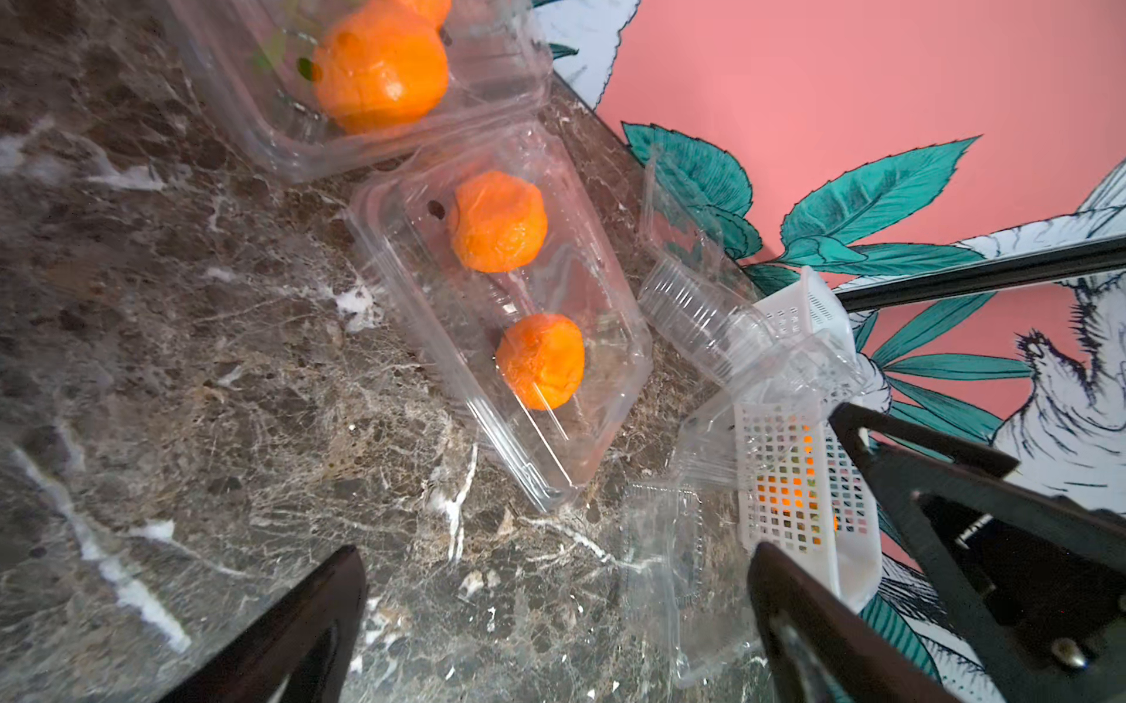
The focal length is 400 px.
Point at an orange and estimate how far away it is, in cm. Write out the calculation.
Location: (541, 357)
Edges: (519, 320), (570, 396)
Size in pixels = sqrt((570 - 519)^2 + (396 - 320)^2) = 92 px
Physical size: about 5.4 cm
Depth = focal length * physical size / size in pixels = 400 * 5.4 / 92 = 23.5 cm
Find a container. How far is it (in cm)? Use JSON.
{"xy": [459, 306], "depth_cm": 24.5}
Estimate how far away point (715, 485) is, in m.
0.455
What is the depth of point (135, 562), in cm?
13.8
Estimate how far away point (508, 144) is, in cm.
29.3
